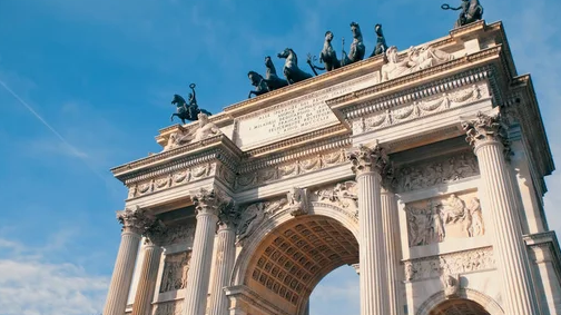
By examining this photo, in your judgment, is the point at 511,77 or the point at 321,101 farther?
the point at 321,101

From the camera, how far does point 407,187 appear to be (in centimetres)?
2019

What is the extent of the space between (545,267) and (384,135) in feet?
22.5

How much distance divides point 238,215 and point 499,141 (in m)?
11.1

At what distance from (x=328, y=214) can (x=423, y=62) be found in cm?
683

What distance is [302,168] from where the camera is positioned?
22.8 meters

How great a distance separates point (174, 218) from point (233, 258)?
4.44 metres

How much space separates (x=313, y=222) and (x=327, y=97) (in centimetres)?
591

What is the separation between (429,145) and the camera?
2006cm

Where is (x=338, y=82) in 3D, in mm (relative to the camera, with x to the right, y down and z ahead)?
(2664, -3399, 24772)

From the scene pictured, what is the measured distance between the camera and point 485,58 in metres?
18.3

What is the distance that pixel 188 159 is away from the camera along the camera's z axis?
23.7 metres

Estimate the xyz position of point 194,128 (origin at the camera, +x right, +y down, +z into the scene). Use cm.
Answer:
(-422, -141, 2672)

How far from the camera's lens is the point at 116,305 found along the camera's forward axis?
73.0ft

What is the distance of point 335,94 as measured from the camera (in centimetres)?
2452

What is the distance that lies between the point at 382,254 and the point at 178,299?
993cm

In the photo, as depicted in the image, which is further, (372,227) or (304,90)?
(304,90)

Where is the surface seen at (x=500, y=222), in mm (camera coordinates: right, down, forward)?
(6509, 1912, 15952)

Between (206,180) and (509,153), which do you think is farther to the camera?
(206,180)

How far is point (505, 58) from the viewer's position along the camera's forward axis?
756 inches

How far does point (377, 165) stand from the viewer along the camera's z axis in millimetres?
19378
